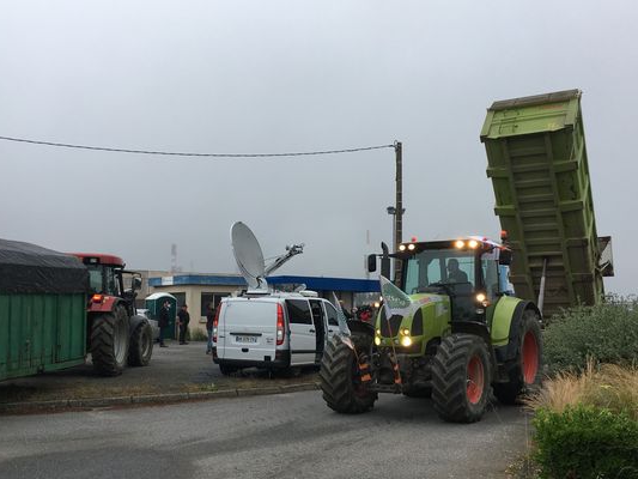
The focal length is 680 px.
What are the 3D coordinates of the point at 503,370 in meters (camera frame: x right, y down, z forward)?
(2.68, 1.90, 9.86)

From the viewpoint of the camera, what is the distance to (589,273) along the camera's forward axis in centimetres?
1273

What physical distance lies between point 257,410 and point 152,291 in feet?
111

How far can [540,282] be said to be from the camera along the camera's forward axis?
13.2 meters

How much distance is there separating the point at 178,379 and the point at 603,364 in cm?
757

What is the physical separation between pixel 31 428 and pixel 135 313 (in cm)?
789

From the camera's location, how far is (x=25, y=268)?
34.0 feet

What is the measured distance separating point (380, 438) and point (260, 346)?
18.3 feet

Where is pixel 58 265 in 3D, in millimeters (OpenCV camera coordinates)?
(-4327, 427, 11371)

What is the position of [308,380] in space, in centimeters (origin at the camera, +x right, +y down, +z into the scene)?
(-21, 276, 1337)

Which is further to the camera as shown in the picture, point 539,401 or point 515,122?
point 515,122

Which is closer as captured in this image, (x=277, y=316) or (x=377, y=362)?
(x=377, y=362)

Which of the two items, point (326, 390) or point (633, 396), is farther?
point (326, 390)

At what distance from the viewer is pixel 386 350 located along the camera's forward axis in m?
9.17

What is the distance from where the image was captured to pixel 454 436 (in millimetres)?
7902

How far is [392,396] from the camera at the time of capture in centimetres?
1127

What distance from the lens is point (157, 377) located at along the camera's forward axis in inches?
517

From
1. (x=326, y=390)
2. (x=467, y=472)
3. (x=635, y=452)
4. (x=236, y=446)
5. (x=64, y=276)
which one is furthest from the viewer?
(x=64, y=276)

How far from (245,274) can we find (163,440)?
23.9ft

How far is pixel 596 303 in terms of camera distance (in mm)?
12309

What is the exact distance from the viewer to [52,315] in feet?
36.4

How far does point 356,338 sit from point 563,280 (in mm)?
5455

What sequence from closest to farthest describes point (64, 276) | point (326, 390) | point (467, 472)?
point (467, 472), point (326, 390), point (64, 276)
